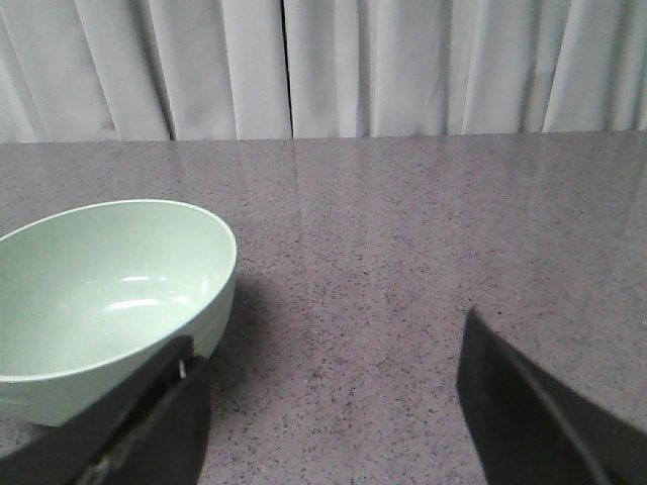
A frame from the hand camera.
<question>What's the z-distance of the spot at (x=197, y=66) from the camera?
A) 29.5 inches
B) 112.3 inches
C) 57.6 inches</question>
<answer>A</answer>
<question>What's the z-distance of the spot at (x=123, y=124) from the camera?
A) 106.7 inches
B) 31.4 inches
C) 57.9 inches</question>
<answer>B</answer>
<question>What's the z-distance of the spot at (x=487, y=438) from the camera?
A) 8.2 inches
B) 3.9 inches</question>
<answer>B</answer>
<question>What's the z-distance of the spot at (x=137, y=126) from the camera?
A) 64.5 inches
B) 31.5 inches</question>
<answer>B</answer>
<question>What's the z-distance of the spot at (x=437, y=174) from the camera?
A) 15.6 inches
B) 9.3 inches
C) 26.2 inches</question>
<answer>C</answer>
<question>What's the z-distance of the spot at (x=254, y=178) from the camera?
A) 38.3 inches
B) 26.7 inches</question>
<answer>B</answer>
